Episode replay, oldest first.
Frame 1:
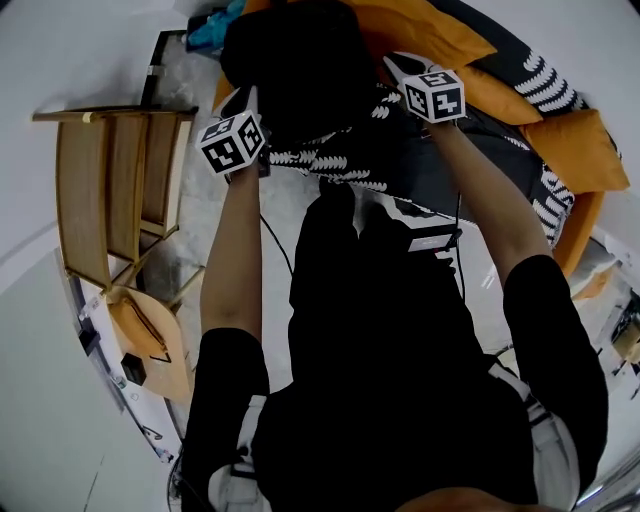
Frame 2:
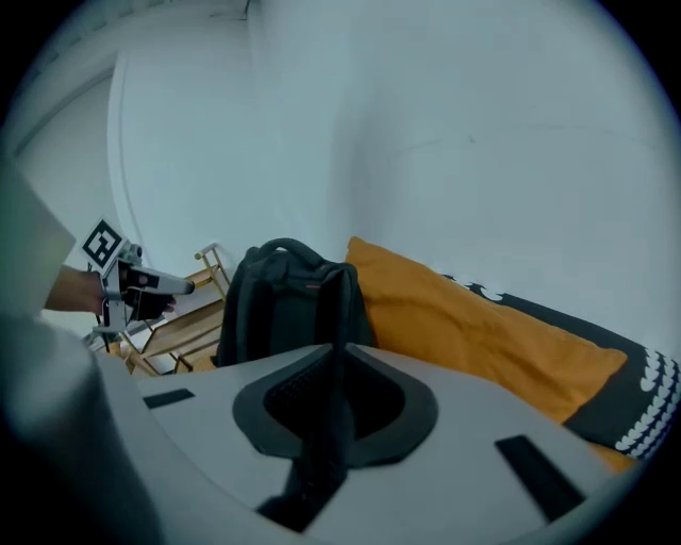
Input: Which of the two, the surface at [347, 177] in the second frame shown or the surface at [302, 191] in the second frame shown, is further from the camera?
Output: the surface at [302, 191] in the second frame shown
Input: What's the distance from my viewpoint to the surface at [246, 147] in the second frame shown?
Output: around 71.2 cm
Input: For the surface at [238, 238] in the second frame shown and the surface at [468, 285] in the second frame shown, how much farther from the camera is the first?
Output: around 57.3 cm
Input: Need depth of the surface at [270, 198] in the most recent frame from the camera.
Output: around 87.9 cm
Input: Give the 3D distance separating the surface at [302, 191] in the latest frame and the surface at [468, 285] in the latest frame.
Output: around 74.8 cm
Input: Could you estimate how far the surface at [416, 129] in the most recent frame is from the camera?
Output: around 24.9 cm
